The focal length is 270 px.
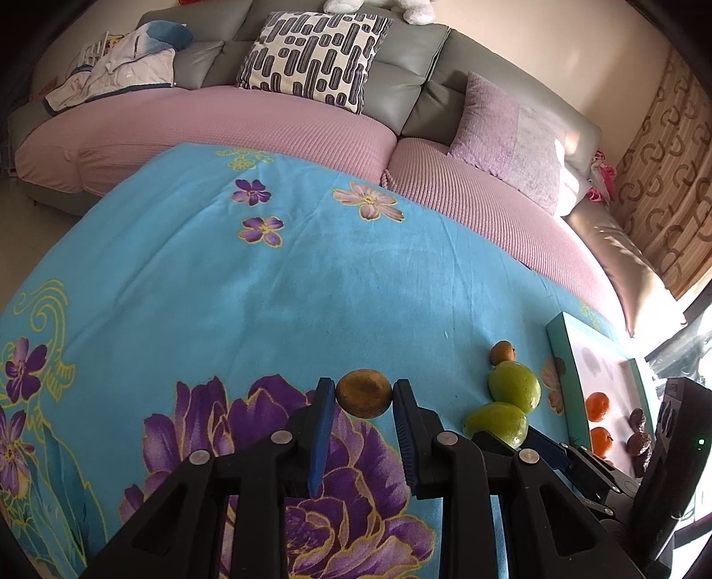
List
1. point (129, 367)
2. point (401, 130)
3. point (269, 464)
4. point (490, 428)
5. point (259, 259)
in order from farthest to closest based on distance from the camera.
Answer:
1. point (401, 130)
2. point (259, 259)
3. point (490, 428)
4. point (129, 367)
5. point (269, 464)

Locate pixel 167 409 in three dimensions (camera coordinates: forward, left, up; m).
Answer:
(0.116, 0.105, -0.052)

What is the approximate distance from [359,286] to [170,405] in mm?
162

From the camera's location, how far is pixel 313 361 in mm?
169

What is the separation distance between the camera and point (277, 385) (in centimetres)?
15.1

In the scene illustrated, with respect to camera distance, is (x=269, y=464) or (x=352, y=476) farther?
(x=352, y=476)

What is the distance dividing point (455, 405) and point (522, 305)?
18.8cm

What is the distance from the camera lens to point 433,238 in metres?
0.305

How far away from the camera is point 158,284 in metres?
0.154

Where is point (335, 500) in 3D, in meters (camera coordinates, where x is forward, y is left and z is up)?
(0.121, 0.014, -0.099)

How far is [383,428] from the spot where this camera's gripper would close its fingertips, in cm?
4.7

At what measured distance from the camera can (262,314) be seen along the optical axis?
175mm

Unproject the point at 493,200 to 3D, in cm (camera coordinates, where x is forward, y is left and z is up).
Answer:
(47.1, -26.8, 23.0)

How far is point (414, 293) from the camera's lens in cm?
23.8

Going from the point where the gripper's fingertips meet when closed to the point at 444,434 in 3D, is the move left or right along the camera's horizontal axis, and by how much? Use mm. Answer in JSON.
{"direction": "right", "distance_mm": 26}

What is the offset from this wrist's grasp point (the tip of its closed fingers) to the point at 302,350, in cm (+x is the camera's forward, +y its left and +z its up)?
(4.0, 3.7, 1.2)

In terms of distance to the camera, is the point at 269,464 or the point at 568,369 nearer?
the point at 269,464

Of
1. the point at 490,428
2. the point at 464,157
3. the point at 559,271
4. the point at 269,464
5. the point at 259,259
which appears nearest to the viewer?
the point at 269,464

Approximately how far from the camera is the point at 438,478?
0.212ft

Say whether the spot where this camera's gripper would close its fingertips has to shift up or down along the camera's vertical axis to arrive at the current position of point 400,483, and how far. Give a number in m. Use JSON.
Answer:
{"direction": "down", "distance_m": 0.065}

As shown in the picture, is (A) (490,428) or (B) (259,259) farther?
(B) (259,259)

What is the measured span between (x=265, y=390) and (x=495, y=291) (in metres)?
0.263

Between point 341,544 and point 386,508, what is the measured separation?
34mm

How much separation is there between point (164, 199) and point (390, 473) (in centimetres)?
29.7

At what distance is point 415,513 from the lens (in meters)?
0.128

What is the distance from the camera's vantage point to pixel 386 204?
1.036 feet

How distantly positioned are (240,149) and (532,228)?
0.549 meters
